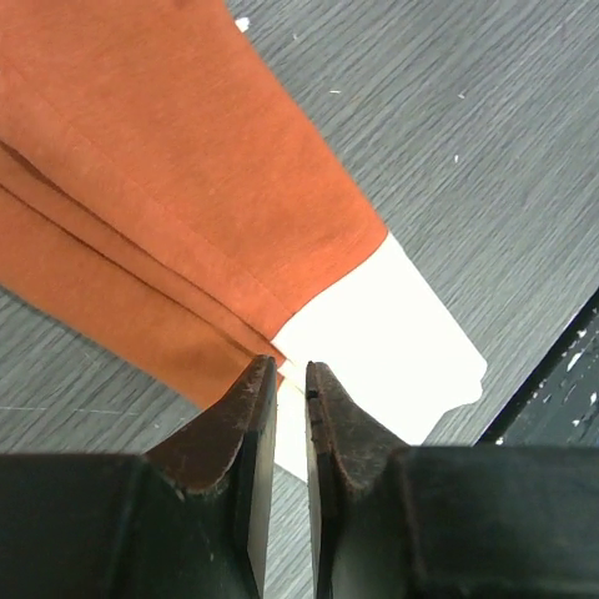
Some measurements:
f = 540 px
How distant is the orange cloth located at <130, 180> from the gripper fingertips, in inches?
Answer: 2.6 in
